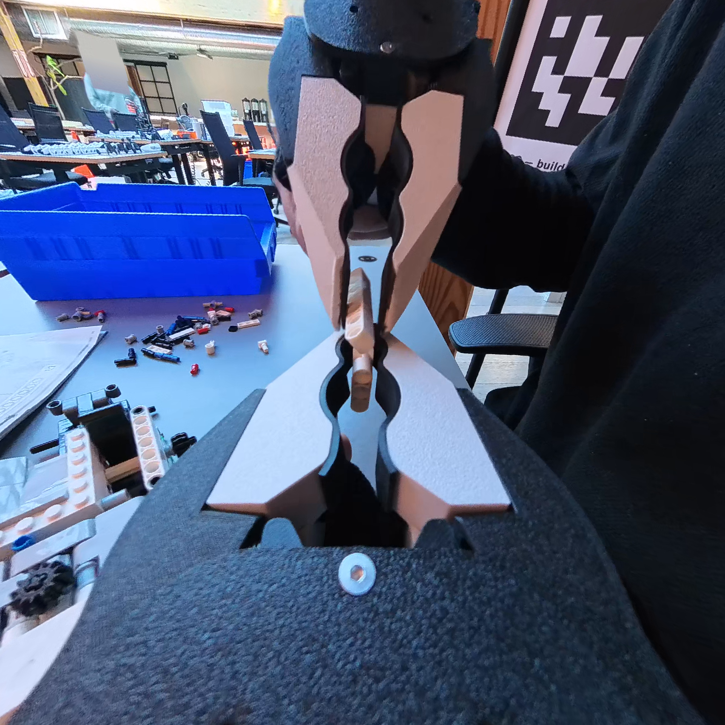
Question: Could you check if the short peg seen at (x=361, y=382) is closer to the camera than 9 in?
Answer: yes

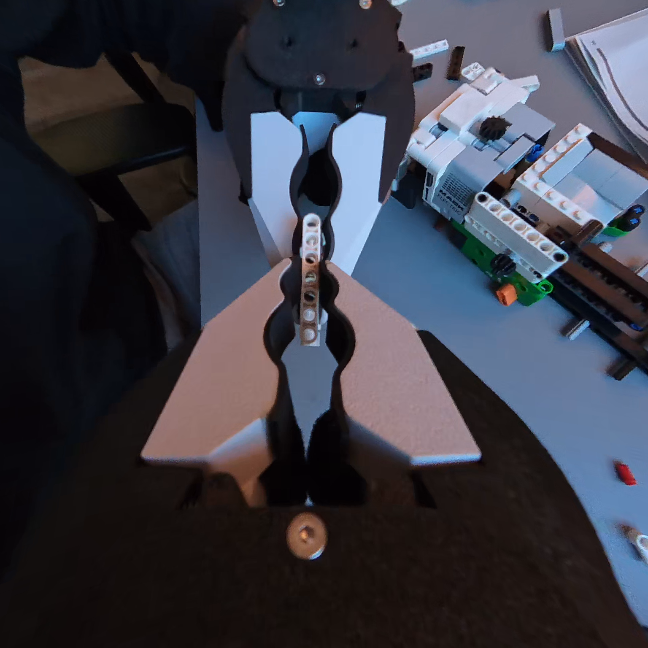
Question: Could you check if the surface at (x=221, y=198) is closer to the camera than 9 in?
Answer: no

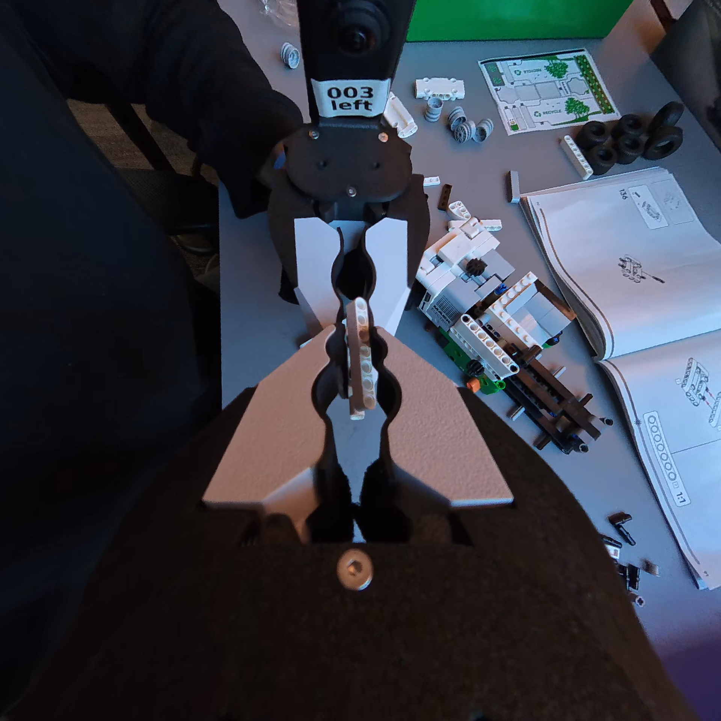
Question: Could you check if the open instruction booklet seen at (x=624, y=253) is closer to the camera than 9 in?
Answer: no

